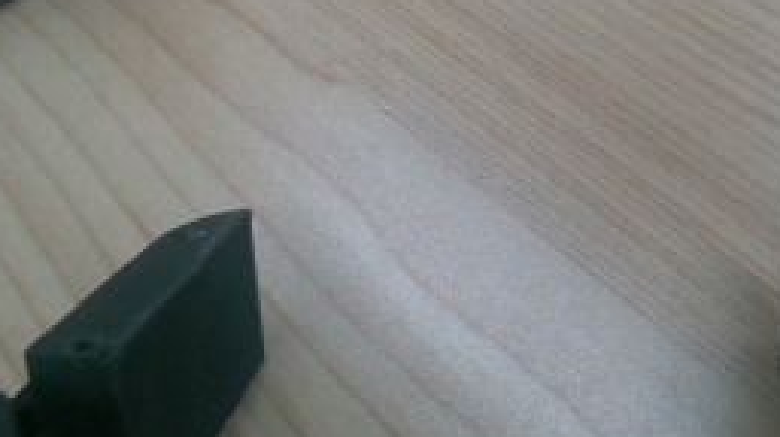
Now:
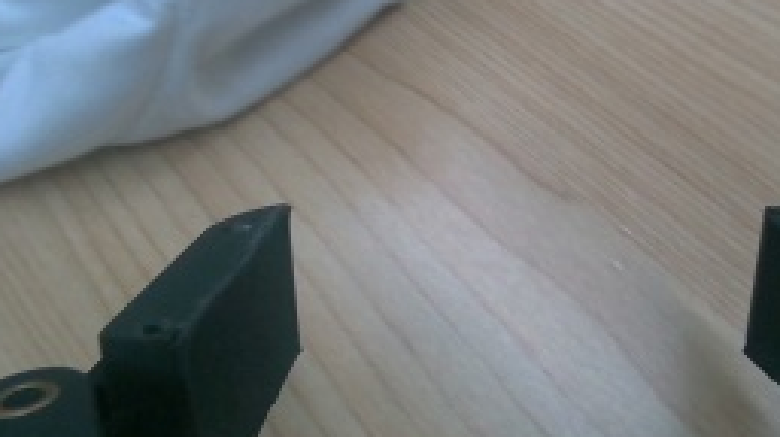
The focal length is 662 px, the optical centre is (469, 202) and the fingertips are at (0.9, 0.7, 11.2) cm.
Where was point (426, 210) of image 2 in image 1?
[180, 98]
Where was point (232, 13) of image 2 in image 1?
out of view
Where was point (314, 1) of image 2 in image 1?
out of view
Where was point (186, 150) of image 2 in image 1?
out of view
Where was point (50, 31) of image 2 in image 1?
out of view
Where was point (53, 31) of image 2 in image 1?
out of view
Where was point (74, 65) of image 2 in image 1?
out of view
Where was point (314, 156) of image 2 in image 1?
[68, 50]
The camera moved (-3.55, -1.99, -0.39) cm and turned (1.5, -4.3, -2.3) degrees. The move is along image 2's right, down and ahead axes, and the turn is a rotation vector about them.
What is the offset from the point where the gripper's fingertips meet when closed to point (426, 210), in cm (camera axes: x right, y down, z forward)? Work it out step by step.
Same point in image 1: (180, 98)
Lens distortion: small
Without the rotation = (180, 98) rotated by (-1.5, 4.3, 2.3) degrees = (242, 108)
Shift in x = 242 − 426 = -184 px
Pixels from centre = 242 − 469 = -227 px
Depth = (focal length × move right − pixels from centre × move ahead) / shift = (662 × (-3.55) − (-227) × (-0.39)) / (-184) = (-2350.1 − 88.53) / (-184) = -2438.63 / (-184) = 13.3 cm
Right of the camera = (x − centre x) × depth / focal length = (426 − 469) × 13.3 / 662 = -0.9 cm
Down from the camera = (y − centre y) × depth / focal length = (210 − 202) × 13.3 / 662 = 0.2 cm
From the fingertips = (right, down, depth) − fingertips = (-0.9, 0.2, 13.3) − (0.9, 0.7, 11.2) = (-1.8, -0.5, 2.1) cm
Would the fingertips close on that exact spot? no
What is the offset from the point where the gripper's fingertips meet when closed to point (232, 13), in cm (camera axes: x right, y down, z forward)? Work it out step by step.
Same point in image 1: out of view, so can't triangulate
Estimated depth ≈ 13.0 cm
Right of the camera = (x − centre x) × depth / focal length = (232 − 469) × 13.0 / 662 = -4.7 cm
Down from the camera = (y − centre y) × depth / focal length = (13 − 202) × 13.0 / 662 = -3.7 cm
From the fingertips = (right, down, depth) − fingertips = (-4.7, -3.7, 13.0) − (0.9, 0.7, 11.2) = (-5.6, -4.4, 1.8) cm
Would the fingertips close on that exact spot? no
